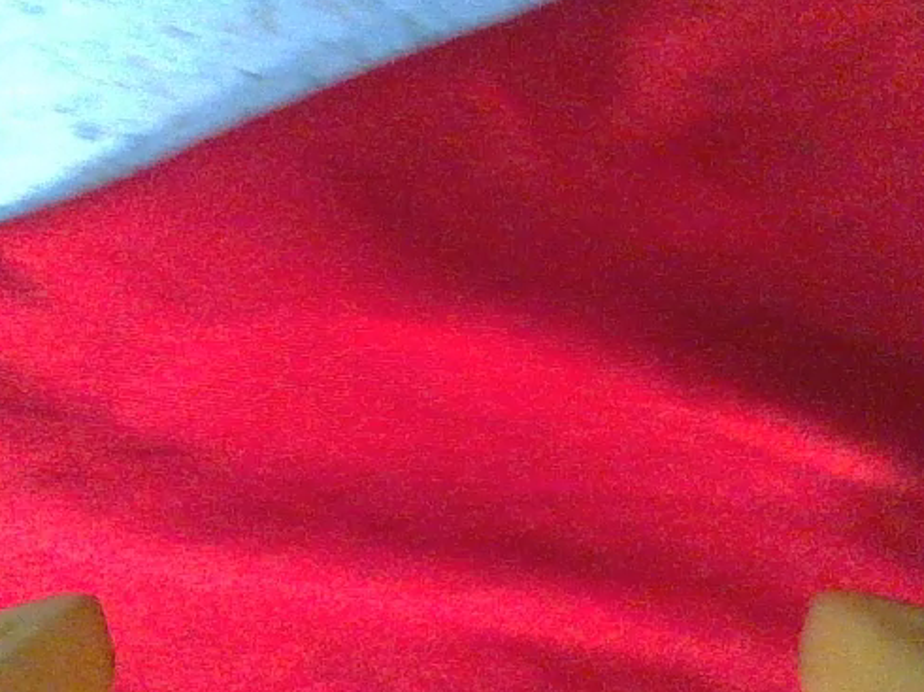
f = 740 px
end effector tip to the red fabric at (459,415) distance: 4.0 cm
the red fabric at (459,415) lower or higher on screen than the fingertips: higher
